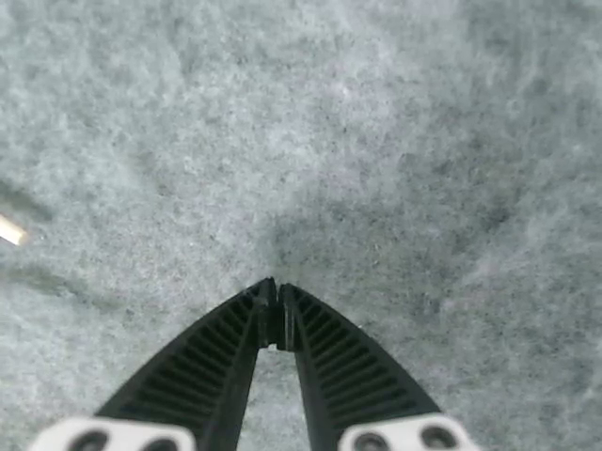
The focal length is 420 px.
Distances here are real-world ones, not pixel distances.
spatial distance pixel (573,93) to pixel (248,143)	9.5 cm
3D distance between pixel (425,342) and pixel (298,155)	6.9 cm
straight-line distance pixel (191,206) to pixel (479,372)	10.1 cm
